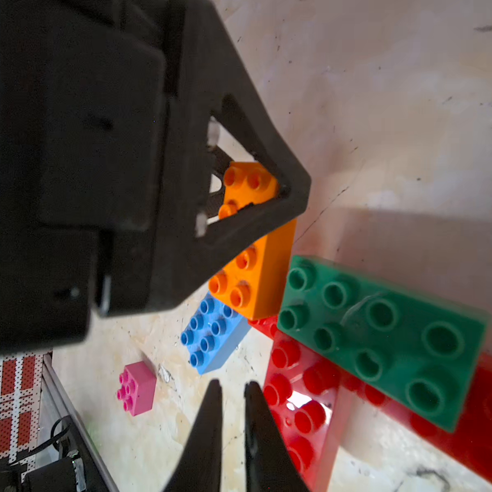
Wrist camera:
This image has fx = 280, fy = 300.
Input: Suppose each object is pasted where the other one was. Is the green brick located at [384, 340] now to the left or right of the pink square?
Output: Left.
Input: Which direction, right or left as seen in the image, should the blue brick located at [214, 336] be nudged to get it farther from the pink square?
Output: Right.
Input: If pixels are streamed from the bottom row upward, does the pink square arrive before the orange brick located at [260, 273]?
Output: Yes.
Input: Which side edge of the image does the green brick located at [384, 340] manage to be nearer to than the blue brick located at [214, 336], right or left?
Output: Right.
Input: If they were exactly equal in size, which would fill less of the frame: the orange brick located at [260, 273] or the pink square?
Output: The pink square.
